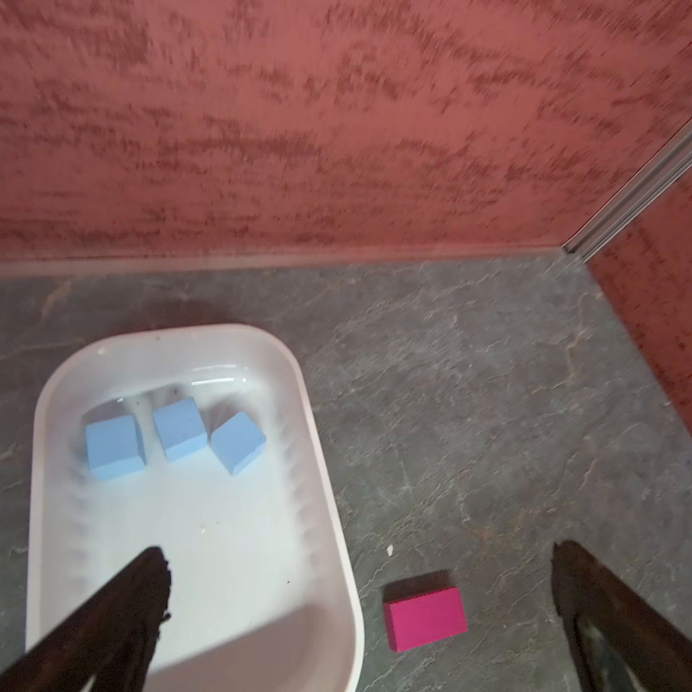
(1) Tell me how much farther the gripper must advance to line up with the white tray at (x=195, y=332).
[A] 75.5 cm [B] 19.7 cm [C] 38.5 cm
Solution: [B] 19.7 cm
(2) left/right distance from the fingertips to the white tray
[A] left: 12.1 cm [B] right: 12.1 cm
Solution: [A] left: 12.1 cm
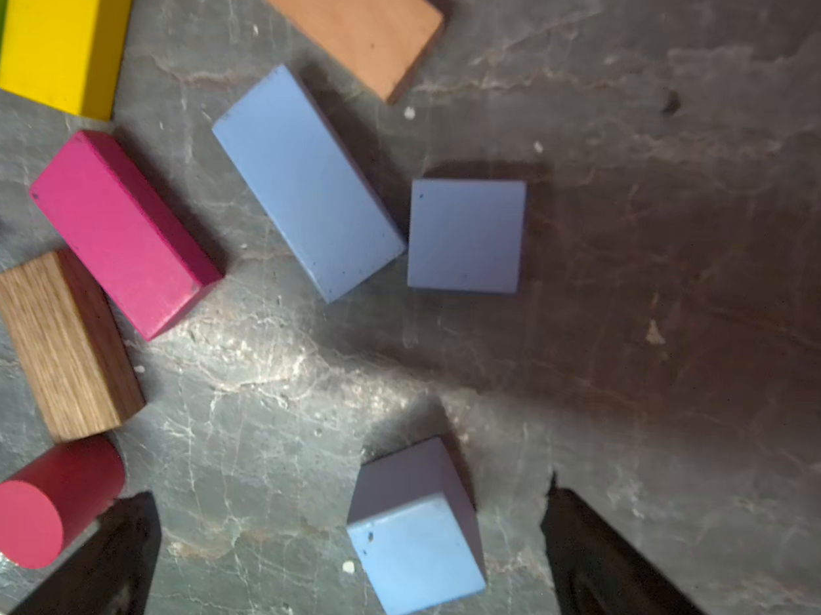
(3) Tell me how much farther the gripper must advance to line up with the small blue cube.
[A] 1.5 cm [B] 10.1 cm [C] 2.8 cm [D] 5.4 cm
Solution: [A] 1.5 cm
(4) left/right distance from the fingertips to the small blue cube
Solution: Right: 1.9 cm
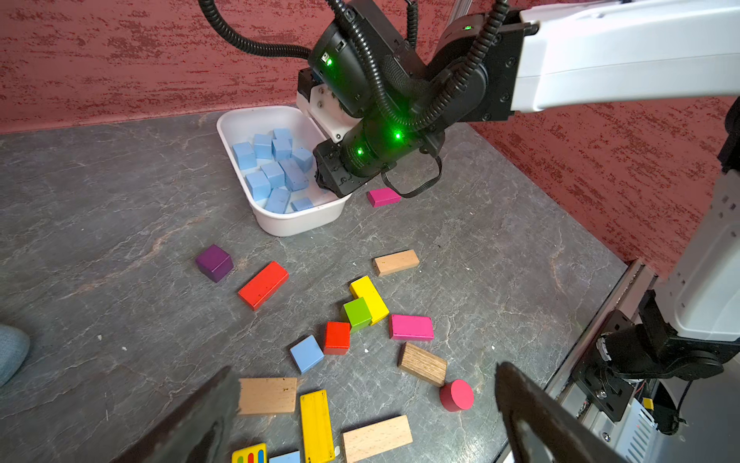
(5) Tell me how much farther the gripper must advance to line up with the white tray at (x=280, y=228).
[A] 27.8 cm [B] 17.0 cm [C] 10.3 cm [D] 45.7 cm
Solution: [A] 27.8 cm
(6) left/right distance from the fingertips to the white tray
[A] left: 12.6 cm [B] right: 12.6 cm
Solution: [A] left: 12.6 cm
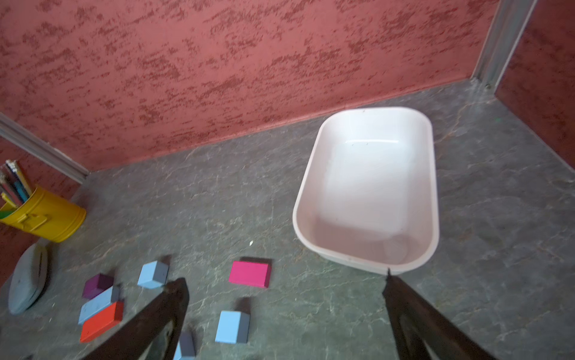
(7) Tell me how much farther the gripper must advance to line up with the pink block.
[A] 14.5 cm [B] 7.1 cm
Solution: [A] 14.5 cm
(8) left/right distance from the fingertips to the pink block
[A] right: 5.3 cm [B] left: 5.3 cm
Solution: [B] left: 5.3 cm
